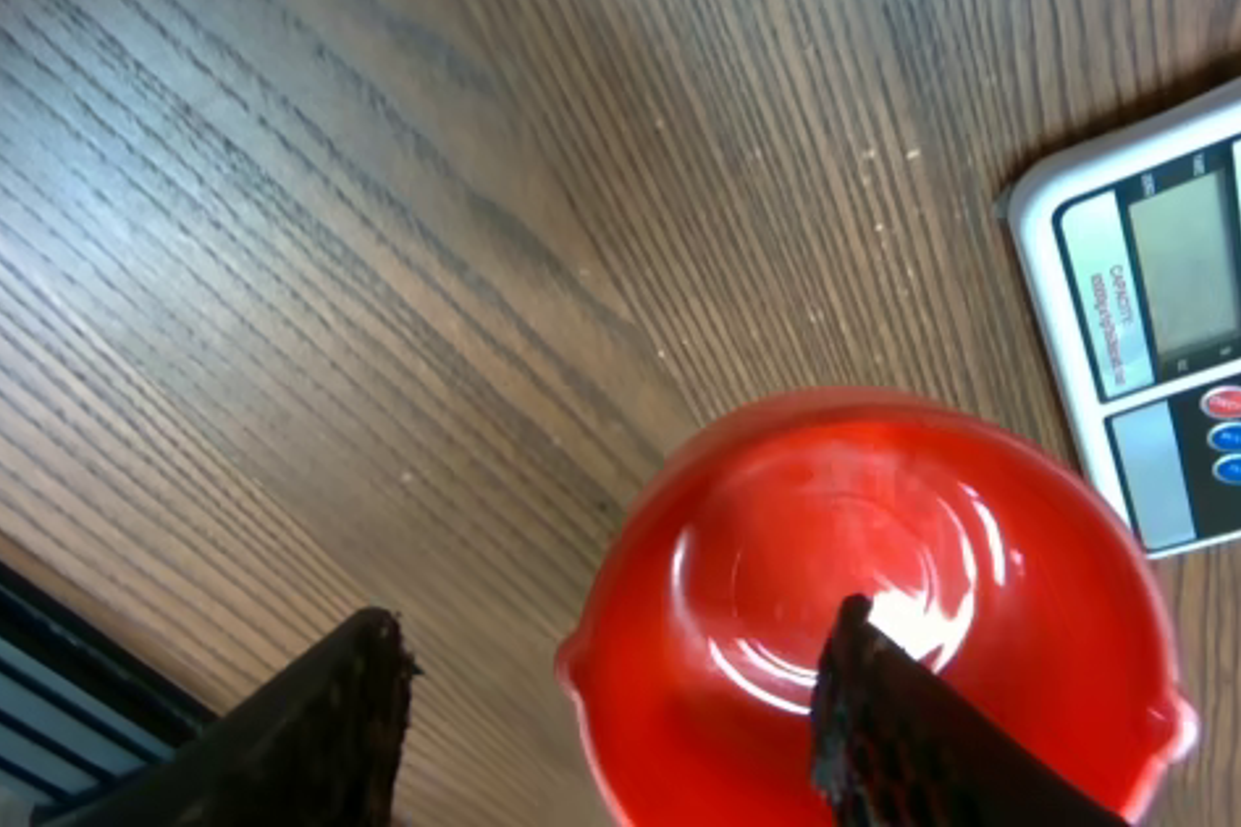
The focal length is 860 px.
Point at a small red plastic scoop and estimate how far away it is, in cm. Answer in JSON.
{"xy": [846, 494], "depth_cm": 9.6}
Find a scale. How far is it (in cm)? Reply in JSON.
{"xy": [1237, 234], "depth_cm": 20.1}
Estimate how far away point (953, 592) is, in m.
0.10
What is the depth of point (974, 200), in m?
0.21
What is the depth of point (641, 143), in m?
0.20
